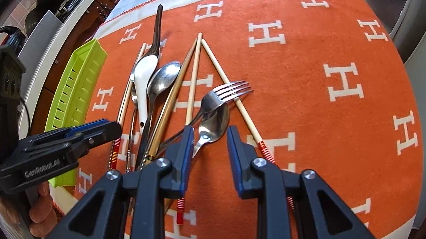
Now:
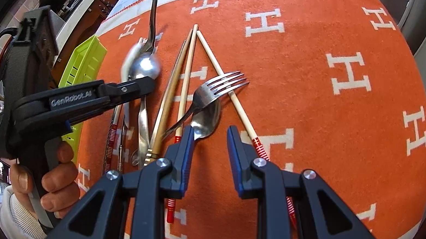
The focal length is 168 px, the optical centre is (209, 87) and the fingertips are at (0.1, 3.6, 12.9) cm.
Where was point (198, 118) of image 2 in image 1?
[206, 124]
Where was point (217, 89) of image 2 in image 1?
[223, 96]
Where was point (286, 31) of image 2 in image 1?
[287, 43]
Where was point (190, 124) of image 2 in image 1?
[195, 127]
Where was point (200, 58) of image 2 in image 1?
[206, 66]
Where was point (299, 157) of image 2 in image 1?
[300, 157]
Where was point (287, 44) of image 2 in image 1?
[288, 55]
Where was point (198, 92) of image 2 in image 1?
[205, 99]
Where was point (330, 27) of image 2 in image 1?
[328, 39]
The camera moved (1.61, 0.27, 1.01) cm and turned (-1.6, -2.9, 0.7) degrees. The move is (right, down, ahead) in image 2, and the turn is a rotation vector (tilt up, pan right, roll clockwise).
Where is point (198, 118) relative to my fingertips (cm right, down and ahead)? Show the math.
Same point in image 1: (206, 124)
Lens distortion: small
With the camera's turn undone = (206, 124) rotated by (1.6, 2.9, -0.7) degrees = (215, 119)
Disparity in x = 215 - 198 = 17 px
Pixels from centre = 215 - 209 = 6 px
Depth = (focal length * move right - pixels from centre * move ahead) / disparity = (168 * 1.61 - 6 * 1.01) / 17 = (270.48 - 6.06) / 17 = 264.42 / 17 = 15.6 cm
Right of the camera ≈ -1.1 cm
Down from the camera ≈ 3.0 cm
Offset = (right, down, depth) - fingertips = (-1.1, 3.0, 15.6) - (0.1, 3.6, 12.9) = (-1.2, -0.6, 2.7) cm
Between the fingers? no
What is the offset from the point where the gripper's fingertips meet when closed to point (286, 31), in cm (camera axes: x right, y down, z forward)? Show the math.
Same point in image 1: (287, 43)
Lens distortion: too large to triangulate
Depth by eye ≈ 16.5 cm
Right of the camera ≈ 8.5 cm
Down from the camera ≈ -6.2 cm
Offset = (right, down, depth) - fingertips = (8.5, -6.2, 16.5) - (0.1, 3.6, 12.9) = (8.4, -9.8, 3.6) cm
Between the fingers? no
